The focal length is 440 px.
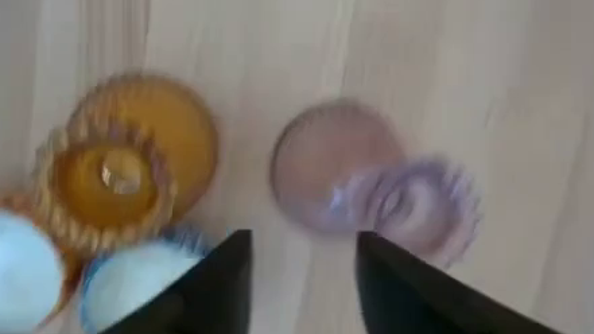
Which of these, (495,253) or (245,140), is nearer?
(245,140)

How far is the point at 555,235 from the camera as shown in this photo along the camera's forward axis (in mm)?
261

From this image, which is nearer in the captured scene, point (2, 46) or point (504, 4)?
point (2, 46)

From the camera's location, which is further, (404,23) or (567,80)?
(567,80)

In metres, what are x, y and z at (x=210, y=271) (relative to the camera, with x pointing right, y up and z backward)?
(-0.016, -0.019, -0.079)

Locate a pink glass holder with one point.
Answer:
[371,191]

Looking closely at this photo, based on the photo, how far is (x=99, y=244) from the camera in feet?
0.385

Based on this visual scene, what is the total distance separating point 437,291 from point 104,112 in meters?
0.158

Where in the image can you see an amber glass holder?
[120,156]

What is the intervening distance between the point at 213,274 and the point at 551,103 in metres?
0.235

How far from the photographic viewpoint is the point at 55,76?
190 millimetres

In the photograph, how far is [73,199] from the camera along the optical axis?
11.5cm

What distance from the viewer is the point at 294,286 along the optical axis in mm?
230

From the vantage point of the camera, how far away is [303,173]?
0.222 m

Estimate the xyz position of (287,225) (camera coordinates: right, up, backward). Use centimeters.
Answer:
(-0.5, -3.0, -22.4)

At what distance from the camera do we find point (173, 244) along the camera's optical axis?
0.179m

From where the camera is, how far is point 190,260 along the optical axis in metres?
0.179

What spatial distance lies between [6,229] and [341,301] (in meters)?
0.164

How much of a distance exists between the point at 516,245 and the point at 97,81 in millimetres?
240
